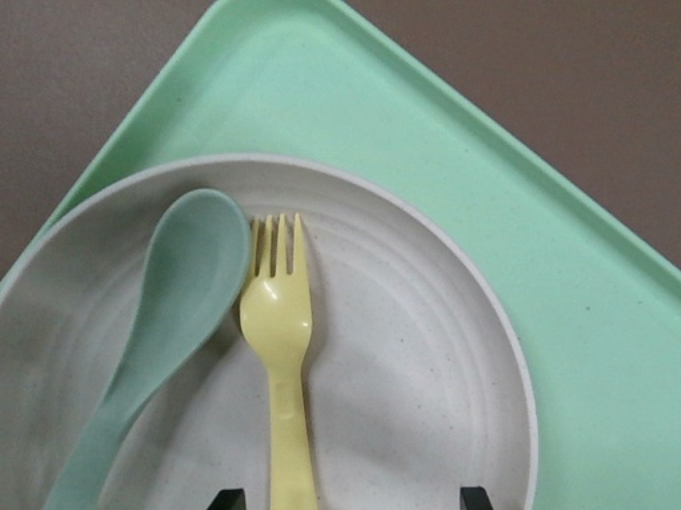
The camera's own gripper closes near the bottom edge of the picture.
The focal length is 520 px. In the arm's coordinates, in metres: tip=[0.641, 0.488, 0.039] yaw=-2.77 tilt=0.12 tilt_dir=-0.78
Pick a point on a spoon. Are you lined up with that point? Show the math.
Spoon: at (199, 252)
Where the gripper would land: (362, 478)
Gap right in the image ≈ -0.053 m
Gap up in the image ≈ 0.084 m
Image right, in the arm's axes = (cos(yaw), sin(yaw)) = (cos(-2.77), sin(-2.77)) = (-0.932, -0.363)
Image up, in the arm's axes = (-sin(yaw), cos(yaw)) = (0.363, -0.932)
Move = gap right · image right + gap up · image up = -0.053 · (-0.932, -0.363) + 0.084 · (0.363, -0.932) = (0.080, -0.059) m
Target = tip + move = (0.641, 0.488) + (0.080, -0.059) = (0.721, 0.429) m
Length of the move = √(0.080² + (-0.059)²) = 0.099 m
Lined up (within 0.02 m)? 0.099 ≥ 0.02, so no
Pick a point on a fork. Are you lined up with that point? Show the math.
Fork: at (275, 316)
Where the gripper would land: (362, 478)
Gap right in the image ≈ -0.027 m
Gap up in the image ≈ 0.062 m
Image right, in the arm's axes = (cos(yaw), sin(yaw)) = (cos(-2.77), sin(-2.77)) = (-0.932, -0.363)
Image up, in the arm's axes = (-sin(yaw), cos(yaw)) = (0.363, -0.932)
Move = gap right · image right + gap up · image up = -0.027 · (-0.932, -0.363) + 0.062 · (0.363, -0.932) = (0.048, -0.048) m
Target = tip + move = (0.641, 0.488) + (0.048, -0.048) = (0.689, 0.440) m
Length of the move = √(0.048² + (-0.048)²) = 0.068 m
Lined up (within 0.02 m)? 0.068 ≥ 0.02, so no
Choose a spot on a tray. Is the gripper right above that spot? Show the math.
Tray: at (672, 413)
Where the gripper would land: (362, 478)
Gap right in the image ≈ 0.119 m
Gap up in the image ≈ 0.024 m
Image right, in the arm's axes = (cos(yaw), sin(yaw)) = (cos(-2.77), sin(-2.77)) = (-0.932, -0.363)
Image up, in the arm's axes = (-sin(yaw), cos(yaw)) = (0.363, -0.932)
Move = gap right · image right + gap up · image up = 0.119 · (-0.932, -0.363) + 0.024 · (0.363, -0.932) = (-0.102, -0.066) m
Target = tip + move = (0.641, 0.488) + (-0.102, -0.066) = (0.539, 0.422) m
Length of the move = √((-0.102)² + (-0.066)²) = 0.121 m
Lined up (within 0.02 m)? 0.121 ≥ 0.02, so no
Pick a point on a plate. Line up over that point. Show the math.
Plate: at (420, 398)
Where the gripper would land: (362, 478)
Gap right in the image ≈ 0.023 m
Gap up in the image ≈ 0.031 m
Image right, in the arm's axes = (cos(yaw), sin(yaw)) = (cos(-2.77), sin(-2.77)) = (-0.932, -0.363)
Image up, in the arm's axes = (-sin(yaw), cos(yaw)) = (0.363, -0.932)
Move = gap right · image right + gap up · image up = 0.023 · (-0.932, -0.363) + 0.031 · (0.363, -0.932) = (-0.010, -0.037) m
Target = tip + move = (0.641, 0.488) + (-0.010, -0.037) = (0.631, 0.451) m
Length of the move = √((-0.010)² + (-0.037)²) = 0.038 m
Lined up before the move (within 0.02 m)? 0.038 ≥ 0.02, so no
